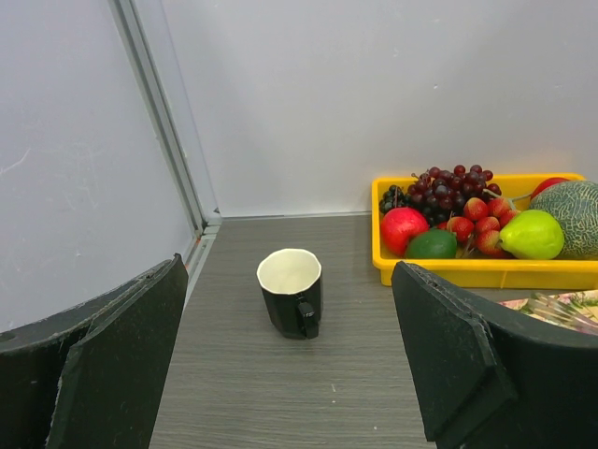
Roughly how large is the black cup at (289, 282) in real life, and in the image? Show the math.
True span ≈ 12.1 cm
Edge pixels: (288, 249), (291, 337)
Apparent span = sqrt((291 - 288)^2 + (337 - 249)^2) = 88 px
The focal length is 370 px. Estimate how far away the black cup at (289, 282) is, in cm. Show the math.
Depth = focal length * true span / apparent span = 370 * 12.1 / 88 = 50.9 cm
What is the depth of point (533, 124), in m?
0.630
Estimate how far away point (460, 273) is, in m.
0.523
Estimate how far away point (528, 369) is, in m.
0.065
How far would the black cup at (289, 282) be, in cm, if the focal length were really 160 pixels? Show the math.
Depth = focal length * true span / apparent span = 160 * 12.1 / 88 = 22.0 cm
